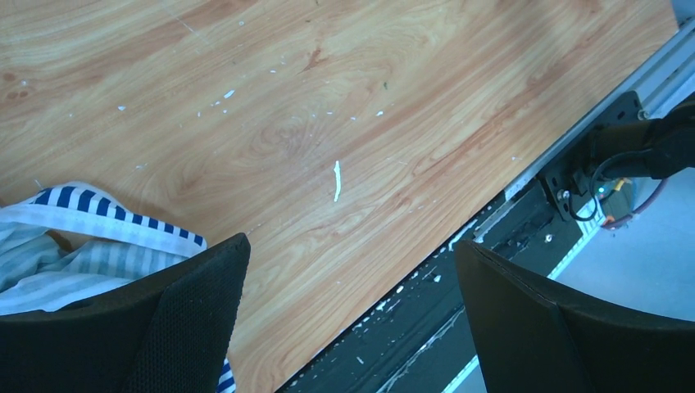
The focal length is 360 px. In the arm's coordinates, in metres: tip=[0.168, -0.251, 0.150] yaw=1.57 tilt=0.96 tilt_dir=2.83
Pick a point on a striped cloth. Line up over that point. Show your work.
Striped cloth: at (52, 277)
Where the gripper would land: (281, 225)
Offset right in the image ≈ -0.133 m
Offset up in the image ≈ -0.026 m
Image right, in the arm's axes = (cos(yaw), sin(yaw)) = (cos(1.57), sin(1.57)) = (0.001, 1.000)
Image up, in the arm's axes = (-sin(yaw), cos(yaw)) = (-1.000, 0.001)
Move = offset right · image right + offset up · image up = -0.133 · (0.001, 1.000) + (-0.026) · (-1.000, 0.001) = (0.026, -0.133) m
Target = tip + move = (0.168, -0.251) + (0.026, -0.133) = (0.194, -0.384) m
Distance to move = √(0.026² + (-0.133)²) = 0.136 m
Lined up before the move (within 0.02 m)? 0.136 ≥ 0.02, so no
